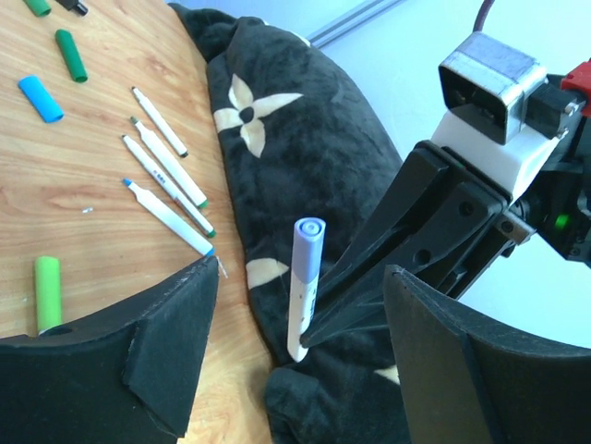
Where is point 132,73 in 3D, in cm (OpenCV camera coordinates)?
(-17.9, -16.1, 37.9)

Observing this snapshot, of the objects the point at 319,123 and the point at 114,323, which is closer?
the point at 114,323

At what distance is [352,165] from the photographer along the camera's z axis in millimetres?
452

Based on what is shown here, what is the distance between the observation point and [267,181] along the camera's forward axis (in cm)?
46.2

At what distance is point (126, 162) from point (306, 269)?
236 millimetres

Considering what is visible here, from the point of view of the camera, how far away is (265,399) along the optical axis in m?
0.325

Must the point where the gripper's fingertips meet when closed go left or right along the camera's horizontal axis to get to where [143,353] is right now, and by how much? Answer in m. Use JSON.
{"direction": "left", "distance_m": 0.034}

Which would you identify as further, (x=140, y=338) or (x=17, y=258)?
(x=17, y=258)

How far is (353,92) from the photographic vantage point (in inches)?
21.67

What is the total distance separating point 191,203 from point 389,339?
0.799 ft

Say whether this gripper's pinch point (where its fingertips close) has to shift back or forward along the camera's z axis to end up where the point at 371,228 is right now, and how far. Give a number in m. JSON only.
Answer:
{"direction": "forward", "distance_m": 0.058}

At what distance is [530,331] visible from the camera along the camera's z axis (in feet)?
2.213

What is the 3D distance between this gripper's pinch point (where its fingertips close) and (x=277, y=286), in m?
0.257

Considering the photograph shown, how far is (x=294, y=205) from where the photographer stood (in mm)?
434

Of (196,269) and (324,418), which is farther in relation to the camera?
(324,418)

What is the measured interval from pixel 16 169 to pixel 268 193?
271mm

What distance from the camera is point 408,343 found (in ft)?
0.355

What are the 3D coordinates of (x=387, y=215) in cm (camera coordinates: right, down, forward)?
(4.9, -0.5, 20.5)

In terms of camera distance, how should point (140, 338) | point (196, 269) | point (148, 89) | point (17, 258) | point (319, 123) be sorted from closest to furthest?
point (140, 338), point (196, 269), point (17, 258), point (148, 89), point (319, 123)

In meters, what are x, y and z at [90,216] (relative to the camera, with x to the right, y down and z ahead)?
(-0.151, -0.006, 0.258)

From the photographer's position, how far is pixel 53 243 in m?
0.223

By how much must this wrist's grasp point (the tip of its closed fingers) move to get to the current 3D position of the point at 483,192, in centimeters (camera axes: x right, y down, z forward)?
(9.2, -3.5, 3.0)

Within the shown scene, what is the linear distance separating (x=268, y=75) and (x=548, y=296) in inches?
24.96

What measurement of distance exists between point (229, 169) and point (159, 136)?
0.388 ft

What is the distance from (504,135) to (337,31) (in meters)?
0.717

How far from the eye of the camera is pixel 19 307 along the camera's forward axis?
19.2 cm

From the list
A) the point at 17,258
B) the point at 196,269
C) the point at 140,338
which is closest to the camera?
the point at 140,338
